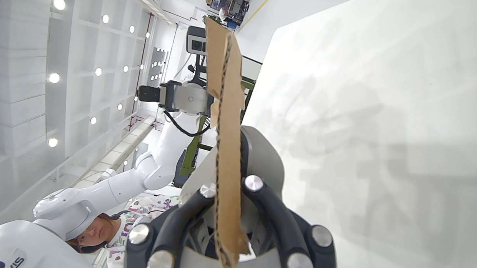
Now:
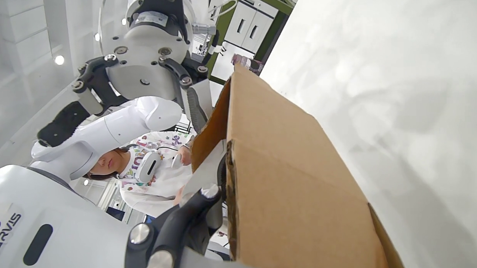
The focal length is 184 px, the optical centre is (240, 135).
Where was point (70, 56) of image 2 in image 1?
[64, 139]
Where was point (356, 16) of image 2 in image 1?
[289, 84]
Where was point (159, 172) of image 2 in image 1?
hidden
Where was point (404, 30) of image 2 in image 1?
[312, 87]
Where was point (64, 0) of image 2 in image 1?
[66, 90]
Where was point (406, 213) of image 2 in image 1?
[334, 194]
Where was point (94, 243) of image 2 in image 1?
out of view
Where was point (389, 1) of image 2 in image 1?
[303, 72]
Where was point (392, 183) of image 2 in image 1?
[323, 178]
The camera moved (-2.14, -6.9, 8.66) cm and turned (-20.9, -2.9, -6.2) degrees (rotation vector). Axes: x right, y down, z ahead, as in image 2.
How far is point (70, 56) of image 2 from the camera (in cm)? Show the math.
Match in image 1: (64, 139)
Lens distortion: too large to triangulate
Depth by eye ≈ 390.4 cm
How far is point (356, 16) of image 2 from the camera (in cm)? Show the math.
Match in image 1: (289, 84)
Lens distortion: too large to triangulate
Depth by eye ≈ 26.3 cm
